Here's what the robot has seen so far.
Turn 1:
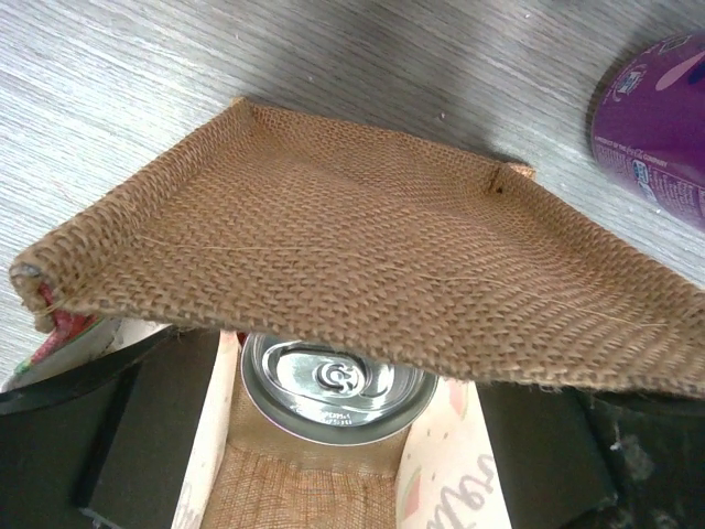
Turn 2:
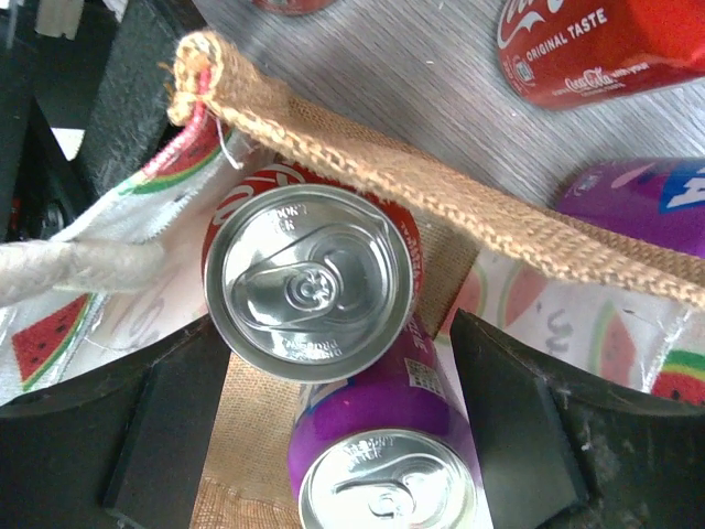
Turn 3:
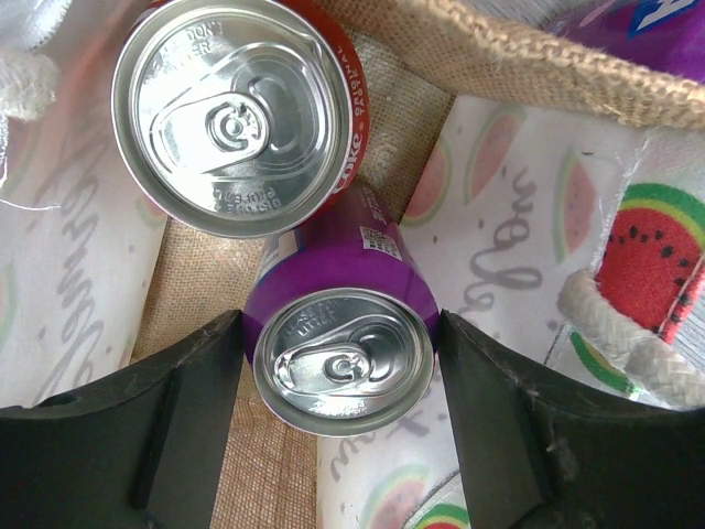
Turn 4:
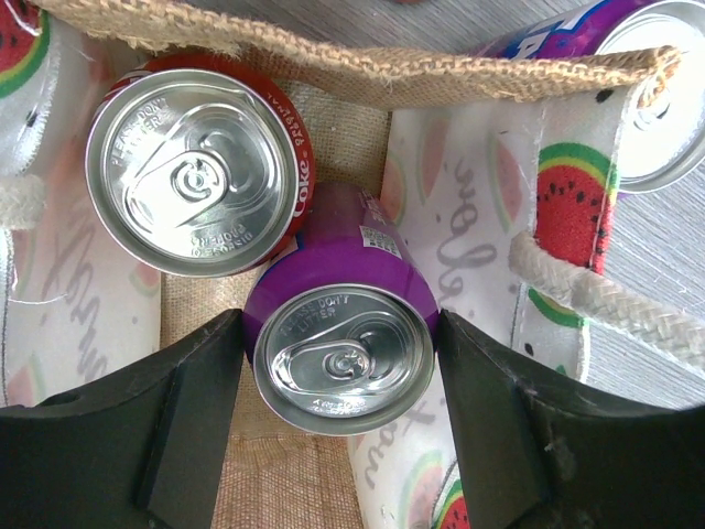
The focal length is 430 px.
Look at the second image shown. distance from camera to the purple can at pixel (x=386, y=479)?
Roughly 127 millimetres

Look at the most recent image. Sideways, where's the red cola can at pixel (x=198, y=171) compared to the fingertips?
36 millimetres to the left

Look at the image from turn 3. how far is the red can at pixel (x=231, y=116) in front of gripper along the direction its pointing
Roughly 14 millimetres

